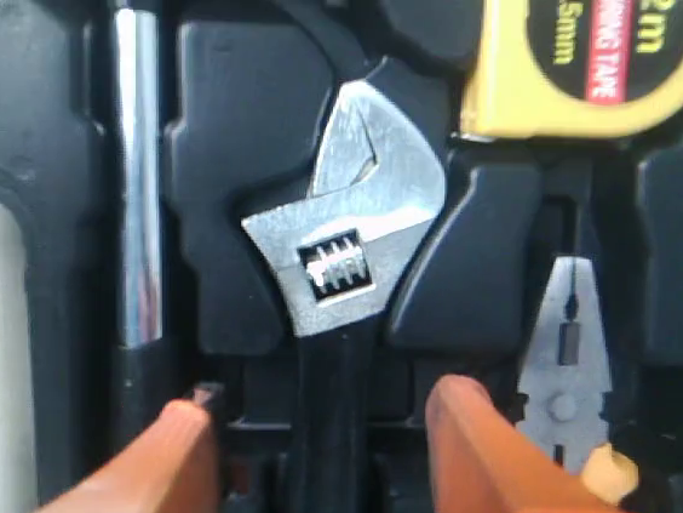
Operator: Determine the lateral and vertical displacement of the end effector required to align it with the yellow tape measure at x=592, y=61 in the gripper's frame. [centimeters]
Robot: Go 5.8 cm right and 6.8 cm up.
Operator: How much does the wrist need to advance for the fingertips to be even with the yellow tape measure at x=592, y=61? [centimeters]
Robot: About 4.0 cm, forward only.
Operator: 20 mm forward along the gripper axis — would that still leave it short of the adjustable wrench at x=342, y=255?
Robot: Yes.
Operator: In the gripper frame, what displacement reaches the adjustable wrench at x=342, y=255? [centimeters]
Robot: It's 0.3 cm right, 2.5 cm up and 3.3 cm forward.
